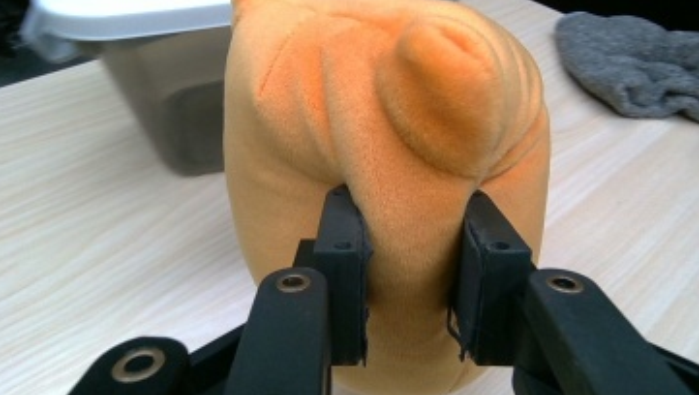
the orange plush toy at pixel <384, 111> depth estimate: 8 cm
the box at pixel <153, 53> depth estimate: 23 cm
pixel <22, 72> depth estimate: 160 cm
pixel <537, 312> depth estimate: 7 cm
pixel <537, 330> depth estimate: 7 cm
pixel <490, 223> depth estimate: 9 cm
